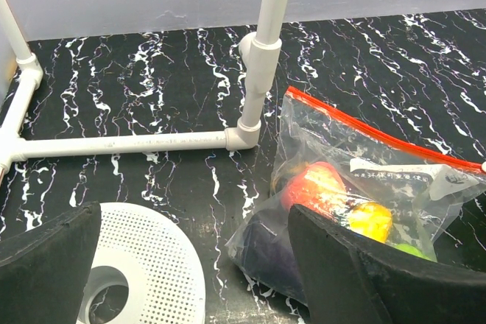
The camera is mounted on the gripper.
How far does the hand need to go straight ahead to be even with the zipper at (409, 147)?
Roughly 7.0 in.
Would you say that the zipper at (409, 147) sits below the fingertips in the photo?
No.
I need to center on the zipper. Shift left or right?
Right.
